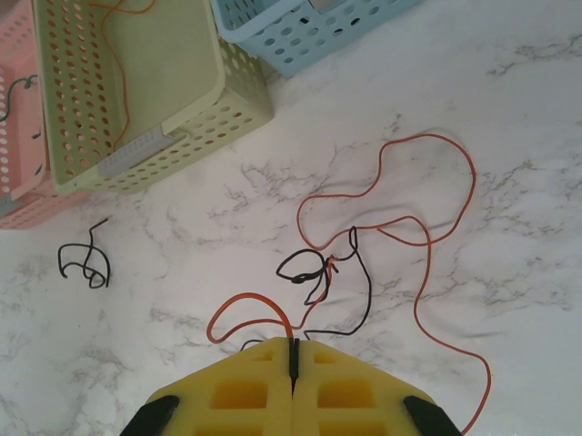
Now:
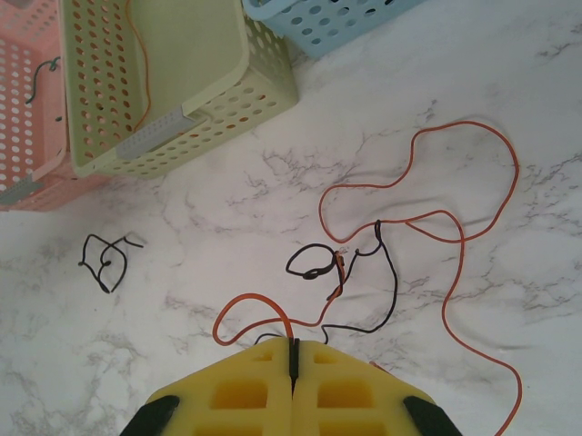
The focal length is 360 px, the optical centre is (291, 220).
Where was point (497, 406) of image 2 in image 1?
[466, 395]
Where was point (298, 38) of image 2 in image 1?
[271, 58]
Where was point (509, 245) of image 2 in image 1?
[471, 246]
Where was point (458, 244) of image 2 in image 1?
[425, 247]
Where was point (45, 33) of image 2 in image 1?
[19, 50]
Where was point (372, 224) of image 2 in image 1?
[347, 231]
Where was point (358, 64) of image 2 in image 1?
[328, 81]
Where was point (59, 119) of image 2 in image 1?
[36, 136]
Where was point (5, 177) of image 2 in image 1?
out of view
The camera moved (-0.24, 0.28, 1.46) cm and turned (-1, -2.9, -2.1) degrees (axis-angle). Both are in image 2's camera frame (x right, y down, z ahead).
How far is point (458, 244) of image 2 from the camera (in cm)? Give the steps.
In image 1: (425, 247)
Lens distortion: small
Without the rotation = (425, 247) rotated by (1, 2.9, 2.1) degrees = (445, 246)
Disparity in x = 445 − 458 = -13 px
Pixels from centre = 445 − 291 = 154 px
Depth = (focal length × move right − pixels from centre × move ahead) ÷ disparity = (360 × (-0.24) − 154 × 1.46) ÷ (-13) = (-86.4 − 224.84) ÷ (-13) = -311.24 ÷ (-13) = 23.9 cm
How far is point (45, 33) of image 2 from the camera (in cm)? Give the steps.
In image 1: (19, 50)
Lens distortion: small
Without the rotation = (19, 50) rotated by (1, 2.9, 2.1) degrees = (51, 39)
Disparity in x = 51 − 45 = 6 px, too small to triangulate
Depth ≈ 52.3 cm
